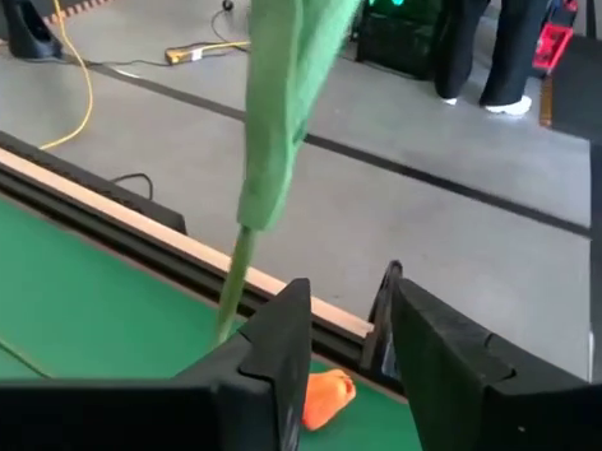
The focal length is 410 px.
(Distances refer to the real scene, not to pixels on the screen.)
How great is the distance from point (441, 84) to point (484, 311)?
56.80 inches

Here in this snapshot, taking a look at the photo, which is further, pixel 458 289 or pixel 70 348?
pixel 458 289

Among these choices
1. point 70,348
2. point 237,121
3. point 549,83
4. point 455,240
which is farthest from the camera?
point 549,83

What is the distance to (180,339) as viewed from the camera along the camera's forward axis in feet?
1.039

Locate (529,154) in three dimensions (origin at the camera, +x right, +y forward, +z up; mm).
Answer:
(1112, 1962, 343)

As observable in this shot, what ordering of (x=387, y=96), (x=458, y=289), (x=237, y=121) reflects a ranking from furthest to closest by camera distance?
1. (x=387, y=96)
2. (x=237, y=121)
3. (x=458, y=289)

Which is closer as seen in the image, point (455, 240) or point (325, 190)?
point (455, 240)

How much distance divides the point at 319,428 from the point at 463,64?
2.330 m

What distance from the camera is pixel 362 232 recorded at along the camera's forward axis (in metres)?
1.556

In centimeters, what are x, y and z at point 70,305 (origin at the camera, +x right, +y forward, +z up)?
(-18.3, 33.2, -6.3)

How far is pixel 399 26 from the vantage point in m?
2.316

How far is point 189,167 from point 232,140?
26.2 centimetres

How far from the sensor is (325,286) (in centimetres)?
138.0

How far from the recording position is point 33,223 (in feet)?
1.269

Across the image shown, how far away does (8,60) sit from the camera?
7.473 ft

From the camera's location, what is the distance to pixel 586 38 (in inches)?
118.10

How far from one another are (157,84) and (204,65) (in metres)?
0.318

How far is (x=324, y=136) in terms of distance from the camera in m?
1.967

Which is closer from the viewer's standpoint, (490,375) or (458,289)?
(490,375)

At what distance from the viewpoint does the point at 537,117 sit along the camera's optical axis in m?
2.206

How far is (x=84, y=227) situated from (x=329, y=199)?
1.340 meters

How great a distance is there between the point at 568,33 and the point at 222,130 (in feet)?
6.645

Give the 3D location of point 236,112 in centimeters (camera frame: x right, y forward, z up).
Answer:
(-31.8, 206.2, 56.0)
